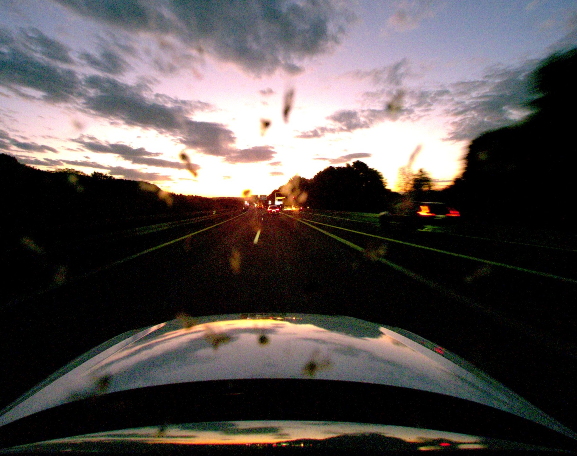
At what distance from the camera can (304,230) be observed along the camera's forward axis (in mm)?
17385

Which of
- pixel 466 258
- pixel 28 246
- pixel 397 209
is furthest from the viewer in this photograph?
pixel 397 209

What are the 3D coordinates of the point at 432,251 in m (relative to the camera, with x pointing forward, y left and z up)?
(9.29, -4.29, -0.69)

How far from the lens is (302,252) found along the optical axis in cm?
946

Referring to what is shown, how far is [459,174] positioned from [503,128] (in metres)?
4.37

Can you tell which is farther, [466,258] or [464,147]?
[464,147]

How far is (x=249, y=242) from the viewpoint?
11924 millimetres

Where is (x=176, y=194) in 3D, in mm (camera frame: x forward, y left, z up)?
(19827, 7960, 2313)

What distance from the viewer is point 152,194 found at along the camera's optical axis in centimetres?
1641

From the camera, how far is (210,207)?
27.3m

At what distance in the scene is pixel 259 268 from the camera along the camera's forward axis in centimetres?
709

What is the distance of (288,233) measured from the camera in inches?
607

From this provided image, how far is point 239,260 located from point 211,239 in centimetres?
583

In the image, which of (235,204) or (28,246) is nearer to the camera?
(28,246)

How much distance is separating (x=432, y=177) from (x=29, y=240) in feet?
127

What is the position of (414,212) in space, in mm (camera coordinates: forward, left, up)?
(14663, -6052, 775)

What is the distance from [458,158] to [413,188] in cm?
1146

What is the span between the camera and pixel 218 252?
9.47 m

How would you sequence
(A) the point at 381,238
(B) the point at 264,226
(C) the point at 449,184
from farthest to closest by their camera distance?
(C) the point at 449,184 > (B) the point at 264,226 > (A) the point at 381,238

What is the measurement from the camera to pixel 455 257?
850 cm

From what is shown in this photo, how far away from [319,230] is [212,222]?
485 inches

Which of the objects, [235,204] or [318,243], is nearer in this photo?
[318,243]

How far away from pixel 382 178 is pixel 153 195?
233 feet
